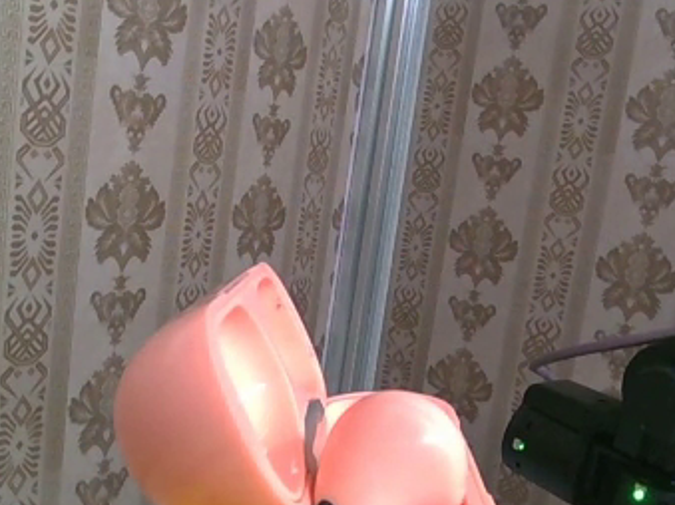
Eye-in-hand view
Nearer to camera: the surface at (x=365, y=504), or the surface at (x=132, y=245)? The surface at (x=365, y=504)
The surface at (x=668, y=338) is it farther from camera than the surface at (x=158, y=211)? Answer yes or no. No
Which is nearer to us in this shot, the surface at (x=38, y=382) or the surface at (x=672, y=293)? The surface at (x=38, y=382)
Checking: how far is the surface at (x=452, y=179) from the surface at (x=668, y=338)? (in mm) ~342 mm
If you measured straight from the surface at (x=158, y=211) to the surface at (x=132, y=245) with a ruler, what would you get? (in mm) ~32 mm
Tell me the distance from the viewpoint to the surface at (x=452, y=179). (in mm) ~729 mm
